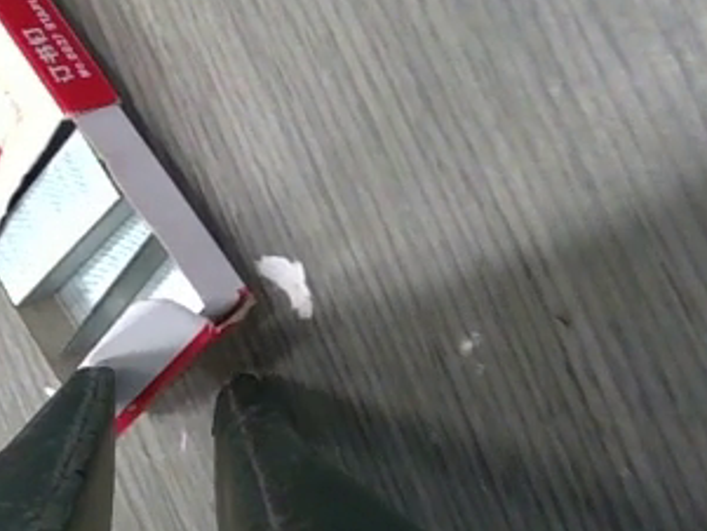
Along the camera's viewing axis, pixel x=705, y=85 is 10.3 cm out.
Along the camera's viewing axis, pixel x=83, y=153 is 14.0 cm out.
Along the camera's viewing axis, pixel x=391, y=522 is 9.0 cm out.
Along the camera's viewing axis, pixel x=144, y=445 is 16.6 cm out.
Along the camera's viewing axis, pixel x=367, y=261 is 13.1 cm out.
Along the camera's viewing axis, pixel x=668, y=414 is 11.4 cm out.
